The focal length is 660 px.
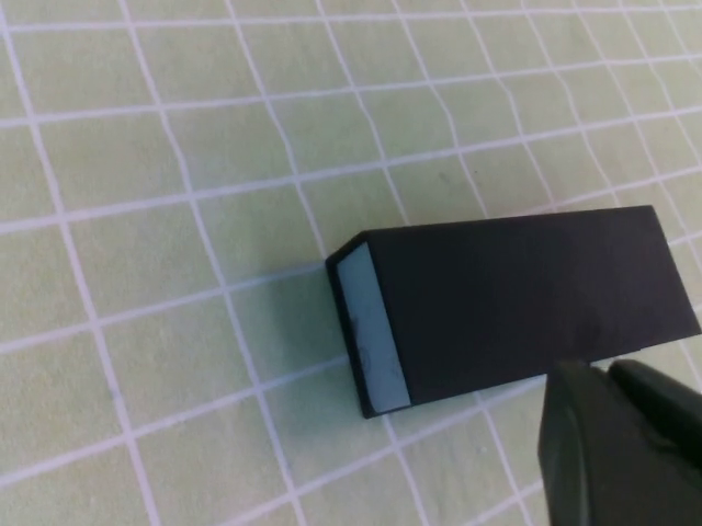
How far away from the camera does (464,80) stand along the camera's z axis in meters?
0.350

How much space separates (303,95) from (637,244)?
16.8 cm

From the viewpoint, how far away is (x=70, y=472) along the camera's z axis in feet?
0.696

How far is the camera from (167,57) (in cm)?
27.7

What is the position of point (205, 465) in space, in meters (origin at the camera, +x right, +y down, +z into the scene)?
(-0.049, 0.067, 0.230)

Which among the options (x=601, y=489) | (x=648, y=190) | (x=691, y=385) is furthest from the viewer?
(x=648, y=190)

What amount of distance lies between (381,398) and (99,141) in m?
0.144

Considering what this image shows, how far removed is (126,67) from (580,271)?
0.207 meters

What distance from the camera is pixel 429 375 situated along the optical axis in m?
0.233

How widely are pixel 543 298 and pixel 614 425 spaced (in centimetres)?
18.9

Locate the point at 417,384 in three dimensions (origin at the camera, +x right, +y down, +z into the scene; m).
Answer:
(0.025, 0.039, 0.231)

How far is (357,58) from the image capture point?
0.322 metres

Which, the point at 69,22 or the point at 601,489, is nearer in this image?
the point at 601,489

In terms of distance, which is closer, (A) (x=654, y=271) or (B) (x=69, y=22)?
(B) (x=69, y=22)

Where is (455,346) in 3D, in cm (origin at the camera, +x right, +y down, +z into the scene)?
(4.0, 2.7, 24.2)

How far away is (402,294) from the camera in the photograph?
0.240 m

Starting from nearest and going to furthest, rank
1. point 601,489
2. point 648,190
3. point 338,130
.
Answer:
point 601,489, point 338,130, point 648,190

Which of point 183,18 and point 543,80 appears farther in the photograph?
point 543,80

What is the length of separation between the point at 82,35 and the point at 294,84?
89 millimetres

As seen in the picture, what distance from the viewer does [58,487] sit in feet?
0.687

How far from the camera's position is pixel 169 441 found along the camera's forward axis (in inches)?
8.98

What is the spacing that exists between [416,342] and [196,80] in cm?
14.4

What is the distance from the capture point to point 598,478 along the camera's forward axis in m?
0.076
